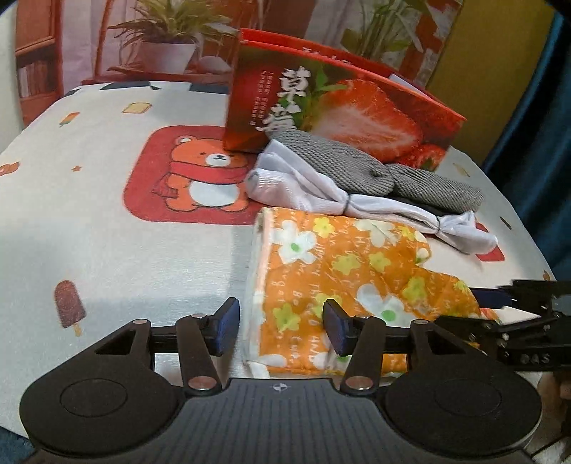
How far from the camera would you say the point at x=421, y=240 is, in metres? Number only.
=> 0.222
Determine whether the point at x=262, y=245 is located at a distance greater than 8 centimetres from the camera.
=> Yes
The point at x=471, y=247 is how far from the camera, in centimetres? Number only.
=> 26.2
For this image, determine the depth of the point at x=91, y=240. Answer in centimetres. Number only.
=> 16.9
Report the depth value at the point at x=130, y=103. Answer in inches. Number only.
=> 13.1
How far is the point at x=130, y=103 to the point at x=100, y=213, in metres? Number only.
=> 0.259
